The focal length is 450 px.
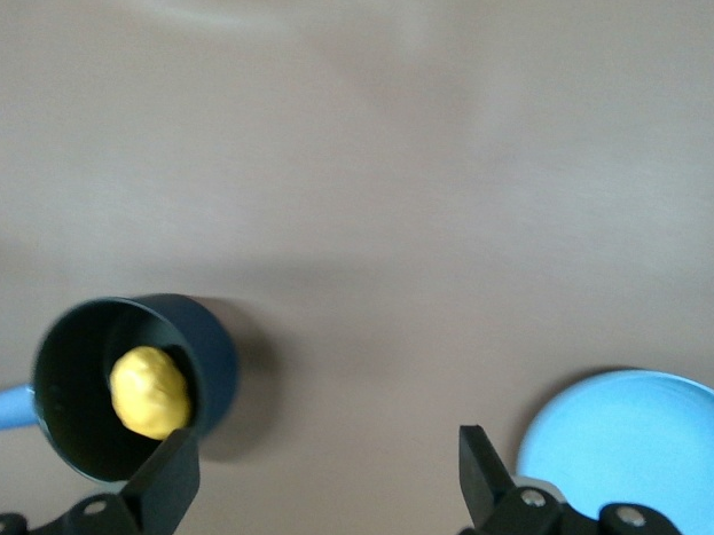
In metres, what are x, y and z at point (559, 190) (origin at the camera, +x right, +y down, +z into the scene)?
(0.180, -0.068, 0.392)

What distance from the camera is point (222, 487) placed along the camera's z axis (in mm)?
466

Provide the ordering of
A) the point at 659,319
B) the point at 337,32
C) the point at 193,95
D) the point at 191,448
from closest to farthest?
the point at 191,448, the point at 659,319, the point at 337,32, the point at 193,95

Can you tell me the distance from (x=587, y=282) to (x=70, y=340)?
1.557 ft

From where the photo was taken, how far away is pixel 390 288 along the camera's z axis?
42.3 centimetres

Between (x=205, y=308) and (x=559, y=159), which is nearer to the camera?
(x=559, y=159)

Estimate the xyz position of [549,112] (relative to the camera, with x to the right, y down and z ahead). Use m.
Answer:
(0.170, -0.136, 0.390)

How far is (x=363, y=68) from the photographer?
0.41 metres

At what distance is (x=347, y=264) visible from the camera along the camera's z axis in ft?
1.41

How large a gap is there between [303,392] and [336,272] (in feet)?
0.41

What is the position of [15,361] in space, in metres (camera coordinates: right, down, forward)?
(-0.388, 0.107, 0.499)

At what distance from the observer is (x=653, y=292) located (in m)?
0.38

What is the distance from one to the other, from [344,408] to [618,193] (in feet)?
1.05

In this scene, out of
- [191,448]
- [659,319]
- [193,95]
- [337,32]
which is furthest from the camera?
[193,95]

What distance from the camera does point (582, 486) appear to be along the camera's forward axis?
1.295ft

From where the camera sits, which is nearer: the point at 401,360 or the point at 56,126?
the point at 401,360

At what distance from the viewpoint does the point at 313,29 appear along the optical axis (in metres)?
0.42

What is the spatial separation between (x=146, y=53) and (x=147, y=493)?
0.46 m

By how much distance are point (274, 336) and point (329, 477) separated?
0.15 metres

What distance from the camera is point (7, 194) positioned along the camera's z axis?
48.7 centimetres

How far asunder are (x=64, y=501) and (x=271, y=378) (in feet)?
0.96

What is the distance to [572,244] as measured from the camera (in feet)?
1.29

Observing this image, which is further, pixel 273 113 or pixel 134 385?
pixel 273 113
